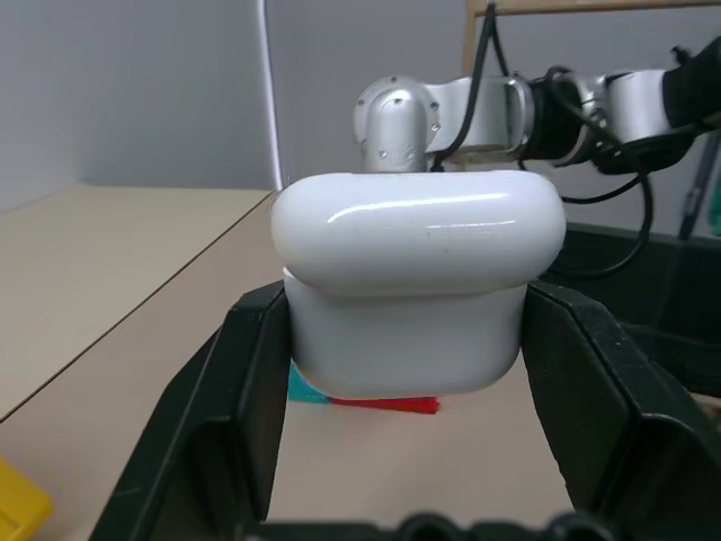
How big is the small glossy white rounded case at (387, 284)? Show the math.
True span ≈ 4.5 cm
Opposite edges: (285, 286), (526, 283)
Span in pixels = √((526 − 285)² + (286 − 283)²) = 241 px
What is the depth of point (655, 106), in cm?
30.0
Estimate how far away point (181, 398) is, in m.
0.06
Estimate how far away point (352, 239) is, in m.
0.07
